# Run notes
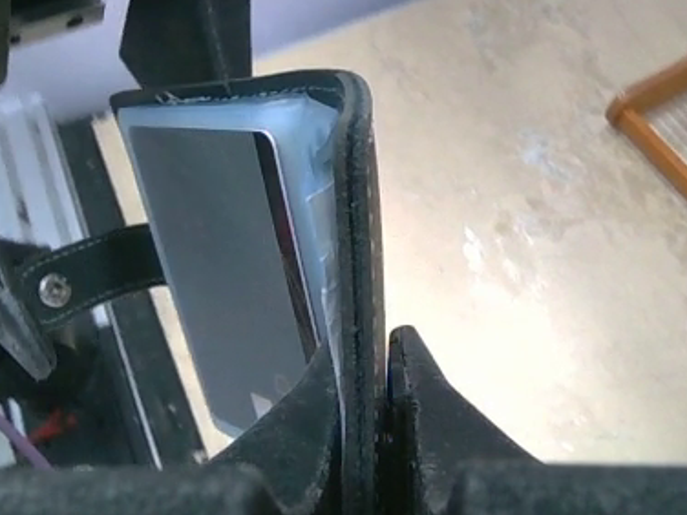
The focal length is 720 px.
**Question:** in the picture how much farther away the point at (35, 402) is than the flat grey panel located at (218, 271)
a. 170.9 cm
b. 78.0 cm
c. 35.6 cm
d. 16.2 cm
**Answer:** c

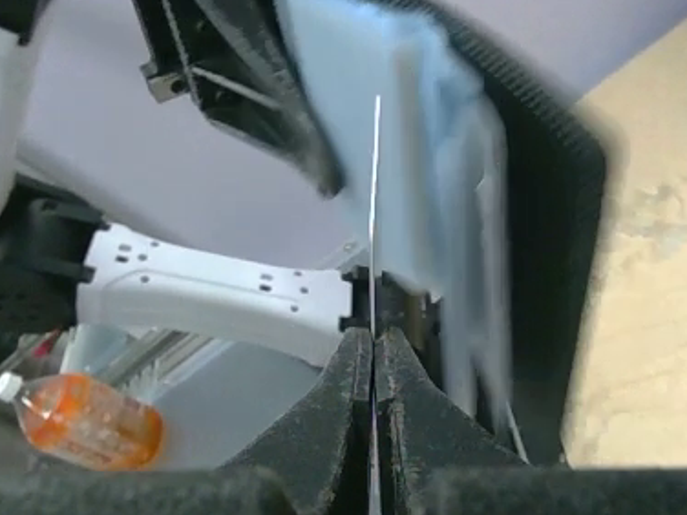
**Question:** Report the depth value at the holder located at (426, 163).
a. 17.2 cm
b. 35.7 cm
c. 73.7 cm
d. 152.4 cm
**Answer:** a

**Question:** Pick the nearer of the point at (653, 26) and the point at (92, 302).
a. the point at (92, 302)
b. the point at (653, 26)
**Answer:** a

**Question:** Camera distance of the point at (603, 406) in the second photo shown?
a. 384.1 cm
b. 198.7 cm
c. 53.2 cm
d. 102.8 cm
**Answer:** c

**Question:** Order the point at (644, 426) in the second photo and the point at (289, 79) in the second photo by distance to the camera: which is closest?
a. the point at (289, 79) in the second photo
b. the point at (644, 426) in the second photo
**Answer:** a

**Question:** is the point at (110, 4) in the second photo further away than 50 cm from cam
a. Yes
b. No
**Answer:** a

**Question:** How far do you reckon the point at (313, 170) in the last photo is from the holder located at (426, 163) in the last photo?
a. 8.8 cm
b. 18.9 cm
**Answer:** a

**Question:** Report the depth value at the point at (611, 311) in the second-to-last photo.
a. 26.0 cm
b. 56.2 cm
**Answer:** b

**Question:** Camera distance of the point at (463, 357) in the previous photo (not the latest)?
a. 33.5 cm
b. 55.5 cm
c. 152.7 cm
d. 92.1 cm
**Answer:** b

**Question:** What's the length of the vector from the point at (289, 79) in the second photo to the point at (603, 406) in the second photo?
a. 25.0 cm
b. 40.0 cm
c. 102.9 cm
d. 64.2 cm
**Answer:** b

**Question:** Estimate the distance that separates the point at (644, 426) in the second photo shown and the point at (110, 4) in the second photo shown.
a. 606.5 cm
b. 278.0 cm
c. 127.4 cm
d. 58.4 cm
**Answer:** d

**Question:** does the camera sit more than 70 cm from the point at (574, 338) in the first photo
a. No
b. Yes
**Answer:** a

